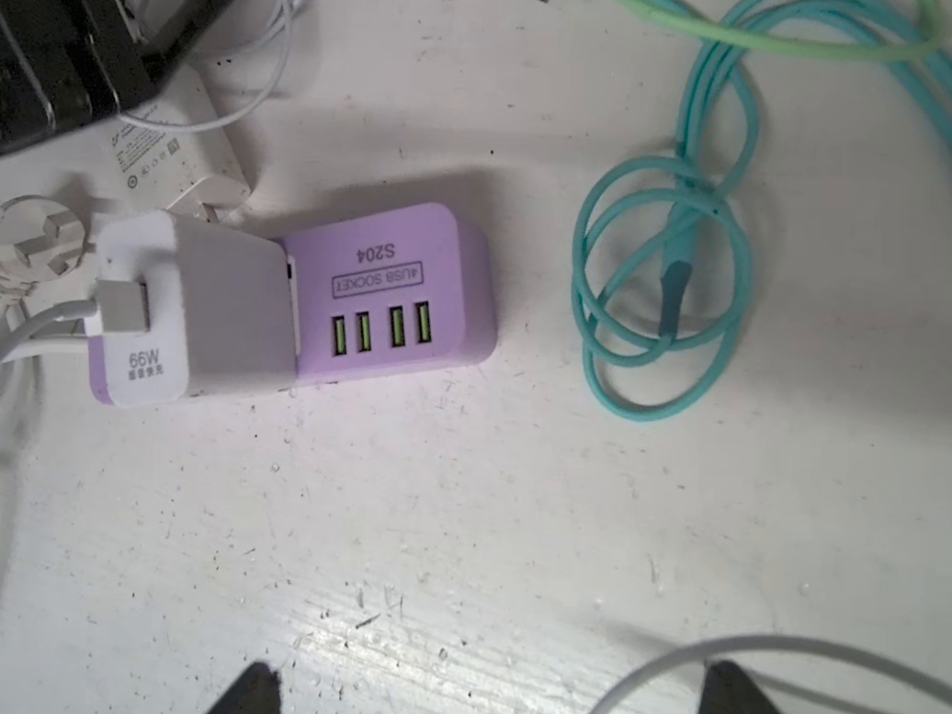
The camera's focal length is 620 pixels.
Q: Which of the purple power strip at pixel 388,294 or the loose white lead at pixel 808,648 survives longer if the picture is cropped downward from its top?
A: The loose white lead
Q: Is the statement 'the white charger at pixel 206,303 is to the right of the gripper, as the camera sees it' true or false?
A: False
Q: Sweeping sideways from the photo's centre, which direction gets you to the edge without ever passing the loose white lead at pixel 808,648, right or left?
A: Left
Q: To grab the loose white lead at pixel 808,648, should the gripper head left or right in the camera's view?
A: Right
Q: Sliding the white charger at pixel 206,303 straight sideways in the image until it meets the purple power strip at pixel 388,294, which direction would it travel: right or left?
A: Right
